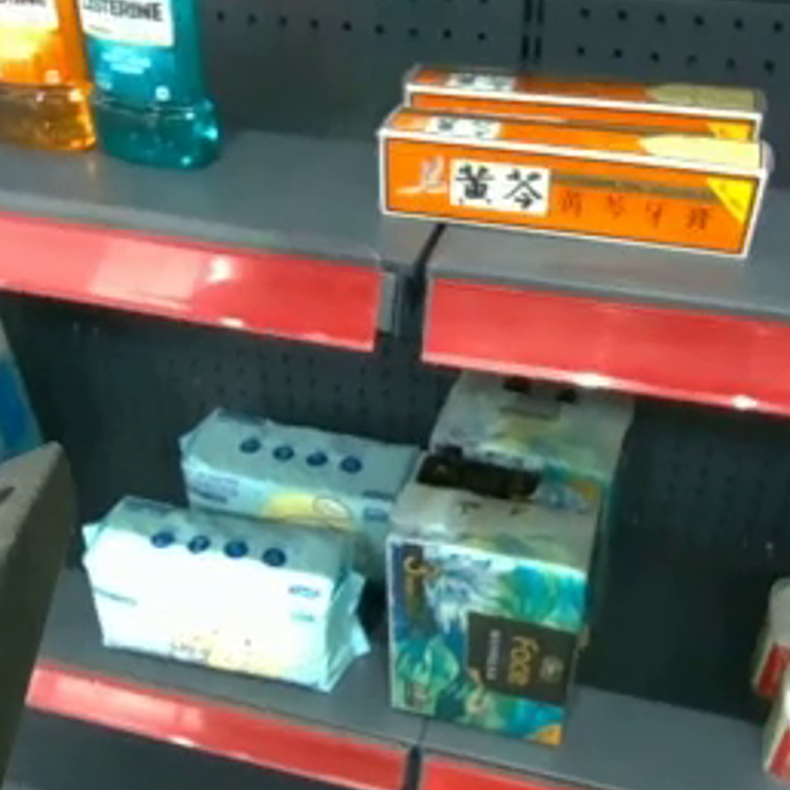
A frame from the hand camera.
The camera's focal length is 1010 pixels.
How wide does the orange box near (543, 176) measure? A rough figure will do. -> Around 5 cm.
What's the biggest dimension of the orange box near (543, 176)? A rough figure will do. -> Around 18 cm.
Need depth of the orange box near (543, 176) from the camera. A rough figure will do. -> Around 49 cm.
